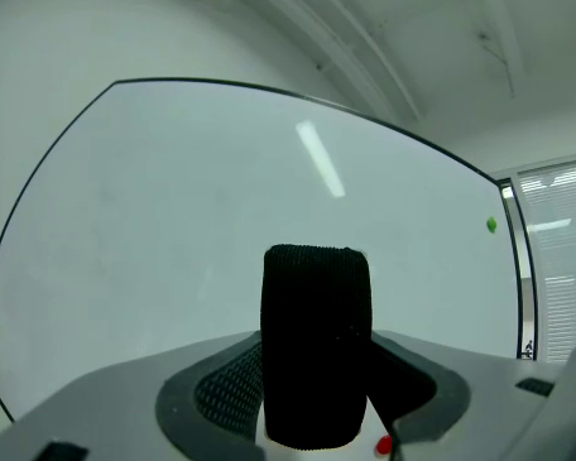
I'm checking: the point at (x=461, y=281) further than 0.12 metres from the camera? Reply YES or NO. YES
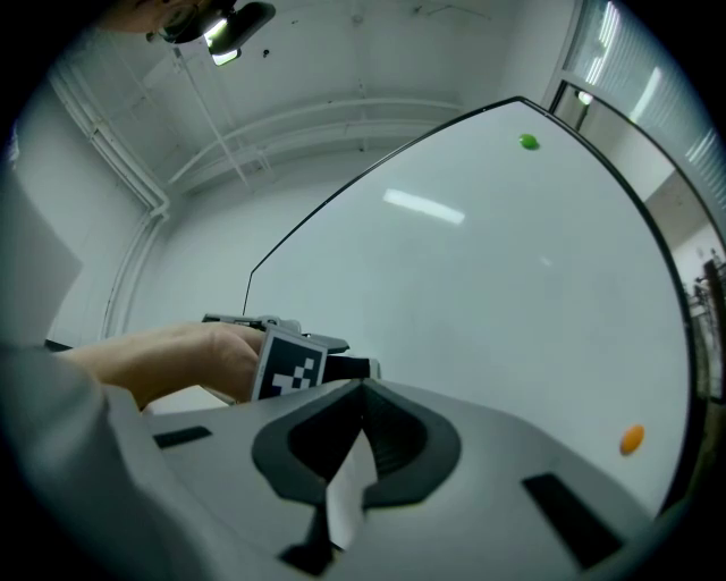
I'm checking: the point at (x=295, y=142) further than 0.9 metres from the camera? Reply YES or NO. YES
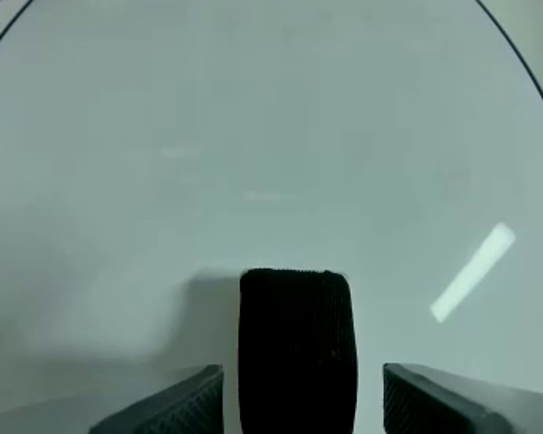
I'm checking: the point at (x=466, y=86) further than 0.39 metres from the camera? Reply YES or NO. NO
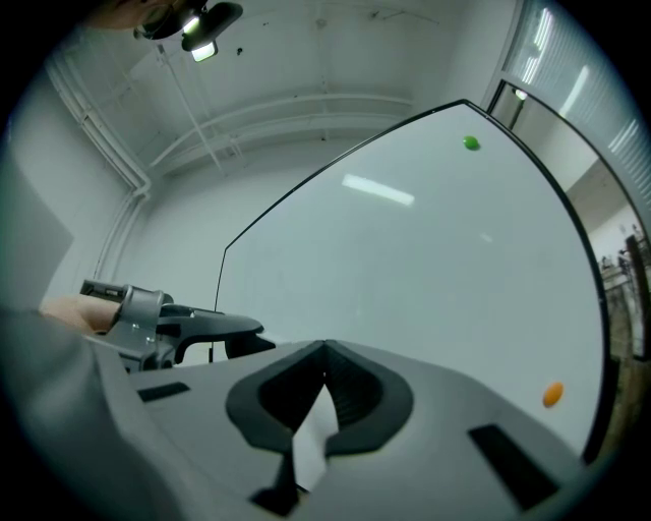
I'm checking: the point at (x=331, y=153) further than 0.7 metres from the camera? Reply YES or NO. YES
